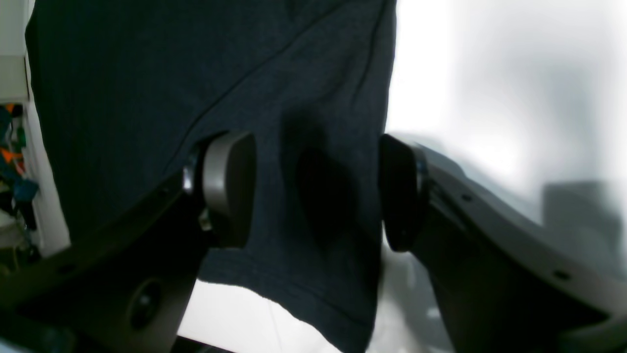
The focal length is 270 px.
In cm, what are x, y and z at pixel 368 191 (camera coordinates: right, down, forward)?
(2.4, 0.7, 12.2)

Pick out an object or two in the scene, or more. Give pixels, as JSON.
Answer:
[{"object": "sleeve", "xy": [303, 147]}]

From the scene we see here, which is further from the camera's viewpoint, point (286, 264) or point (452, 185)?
point (286, 264)

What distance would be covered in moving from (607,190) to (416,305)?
0.253ft

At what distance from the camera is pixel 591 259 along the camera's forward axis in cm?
8.2

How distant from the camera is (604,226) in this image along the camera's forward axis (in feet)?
0.260

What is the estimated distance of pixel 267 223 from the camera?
0.158 meters

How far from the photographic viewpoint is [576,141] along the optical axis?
0.079 metres

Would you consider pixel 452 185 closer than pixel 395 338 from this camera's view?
Yes

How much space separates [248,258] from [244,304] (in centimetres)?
3.8

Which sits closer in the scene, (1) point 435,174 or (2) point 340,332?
(1) point 435,174

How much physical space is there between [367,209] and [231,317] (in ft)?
0.461

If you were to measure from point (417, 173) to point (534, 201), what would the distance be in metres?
0.044

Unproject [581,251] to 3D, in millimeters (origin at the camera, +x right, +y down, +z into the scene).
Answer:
(84, 23, 83)

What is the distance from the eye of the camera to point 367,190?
0.400 ft

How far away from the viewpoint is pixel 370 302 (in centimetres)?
13.0

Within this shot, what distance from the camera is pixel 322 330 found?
0.483 ft

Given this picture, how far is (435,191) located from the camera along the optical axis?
78 mm
